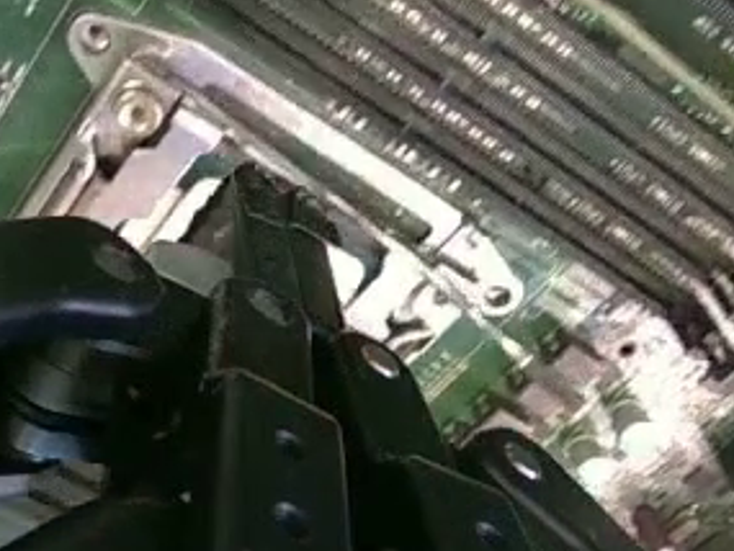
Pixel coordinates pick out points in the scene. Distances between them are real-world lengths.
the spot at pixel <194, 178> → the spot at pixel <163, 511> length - 4.3 inches.
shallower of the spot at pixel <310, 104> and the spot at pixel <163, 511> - The spot at pixel <163, 511>.
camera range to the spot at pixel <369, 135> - 7.4 inches.
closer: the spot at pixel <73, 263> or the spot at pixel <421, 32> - The spot at pixel <73, 263>.
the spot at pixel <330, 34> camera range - 6.9 inches.
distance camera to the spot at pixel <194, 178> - 7.3 inches.
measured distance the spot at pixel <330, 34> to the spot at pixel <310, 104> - 0.5 inches.
